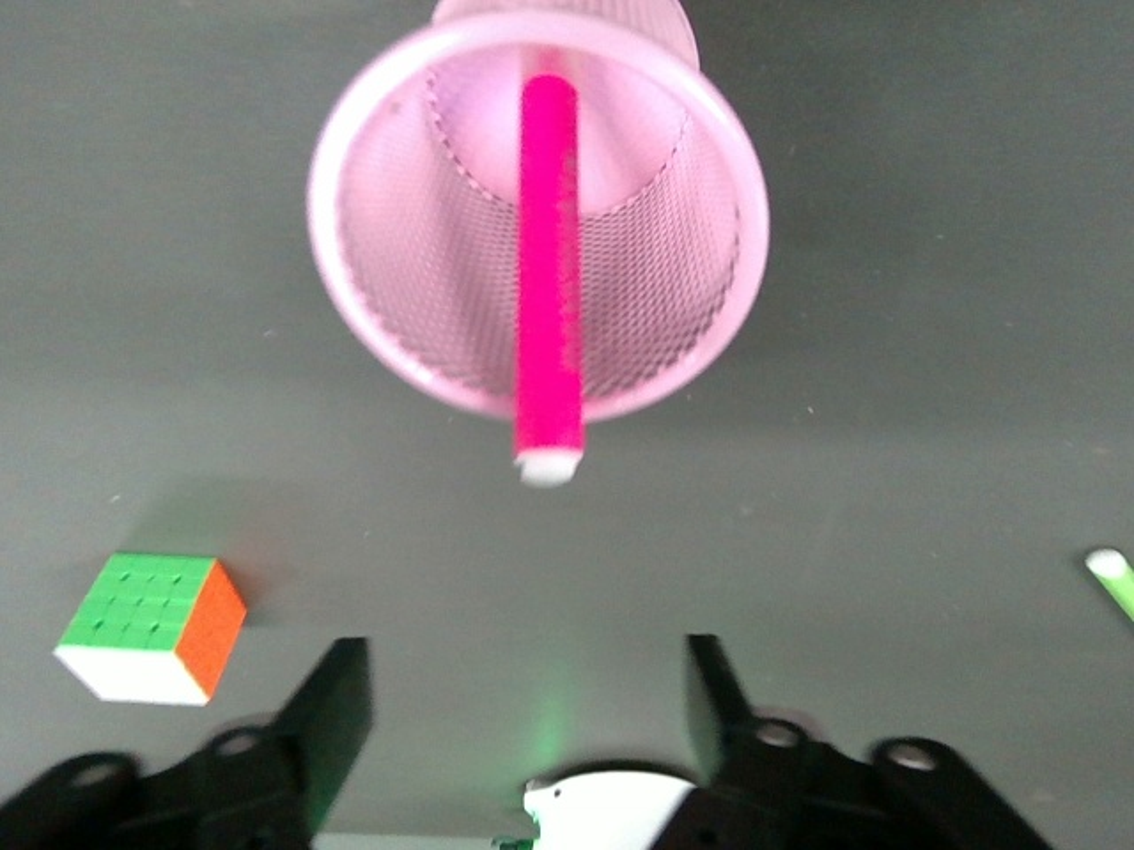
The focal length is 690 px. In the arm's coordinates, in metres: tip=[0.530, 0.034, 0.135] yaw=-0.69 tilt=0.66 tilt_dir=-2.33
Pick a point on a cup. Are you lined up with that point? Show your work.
Cup: at (410, 285)
Spot straight below the gripper: (562, 338)
Gap right in the image ≈ -0.031 m
Gap up in the image ≈ 0.069 m
Image right, in the arm's axes = (cos(yaw), sin(yaw)) = (cos(-0.69), sin(-0.69)) = (0.771, -0.637)
Image up, in the arm's axes = (-sin(yaw), cos(yaw)) = (0.637, 0.771)
Move = gap right · image right + gap up · image up = -0.031 · (0.771, -0.637) + 0.069 · (0.637, 0.771) = (0.020, 0.073) m
Target = tip + move = (0.530, 0.034) + (0.020, 0.073) = (0.550, 0.107) m
Length of the move = √(0.020² + 0.073²) = 0.076 m
Lined up (within 0.02 m)? 0.076 ≥ 0.02, so no
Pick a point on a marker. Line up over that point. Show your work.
Marker: at (546, 266)
Spot straight below the gripper: (562, 338)
Gap right in the image ≈ 0.003 m
Gap up in the image ≈ 0.080 m
Image right, in the arm's axes = (cos(yaw), sin(yaw)) = (cos(-0.69), sin(-0.69)) = (0.771, -0.637)
Image up, in the arm's axes = (-sin(yaw), cos(yaw)) = (0.637, 0.771)
Move = gap right · image right + gap up · image up = 0.003 · (0.771, -0.637) + 0.080 · (0.637, 0.771) = (0.053, 0.060) m
Target = tip + move = (0.530, 0.034) + (0.053, 0.060) = (0.583, 0.094) m
Length of the move = √(0.053² + 0.060²) = 0.080 m
Lined up before the move (within 0.02 m)? 0.080 ≥ 0.02, so no
